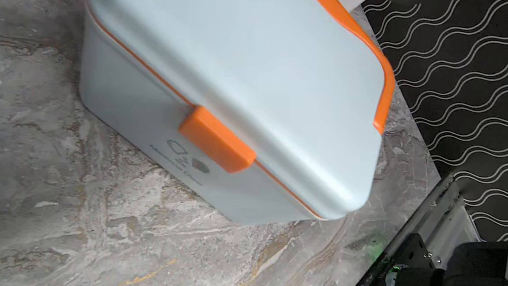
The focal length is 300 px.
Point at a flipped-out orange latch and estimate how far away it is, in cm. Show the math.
Pixel: (203, 129)
Edge pixels: (188, 116), (248, 167)
Span in pixels = √((248 − 188)² + (167 − 116)²) = 79 px
True span ≈ 4.6 cm
Depth = focal length × true span ÷ span in pixels = 300 × 4.6 ÷ 79 = 17.5 cm
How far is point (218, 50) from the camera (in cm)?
16.6
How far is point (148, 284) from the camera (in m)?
0.255
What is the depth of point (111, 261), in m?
0.244
